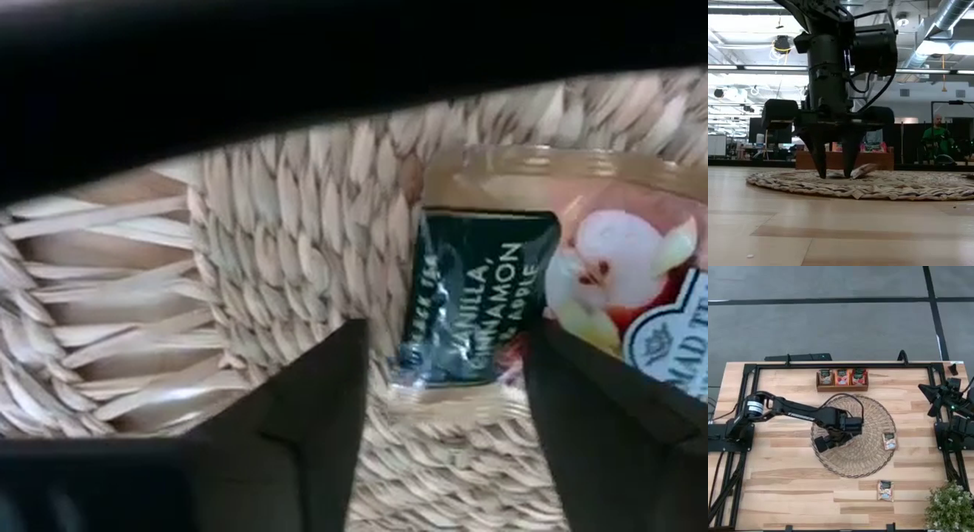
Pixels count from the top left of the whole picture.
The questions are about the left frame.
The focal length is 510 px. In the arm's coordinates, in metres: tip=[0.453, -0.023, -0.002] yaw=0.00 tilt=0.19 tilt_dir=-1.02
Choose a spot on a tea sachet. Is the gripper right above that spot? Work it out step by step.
Tea sachet: pixel (605, 288)
Going straight down, the gripper lands at: (449, 343)
Error right in the image ≈ 0.030 m
Error up in the image ≈ 0.015 m
Image right, in the arm's axes = (cos(yaw), sin(yaw)) = (cos(0.00), sin(0.00)) = (1.000, 0.000)
Image up, in the arm's axes = (-sin(yaw), cos(yaw)) = (0.000, 1.000)
Move = error right × image right + error up × image up = 0.030 × (1.000, 0.000) + 0.015 × (0.000, 1.000) = (0.030, 0.015) m
New position = tip + move = (0.453, -0.023) + (0.030, 0.015) = (0.483, -0.008) m
Length of the move = √(0.030² + 0.015²) = 0.034 m
Lined up (within 0.02 m)? 0.034 ≥ 0.02, so no
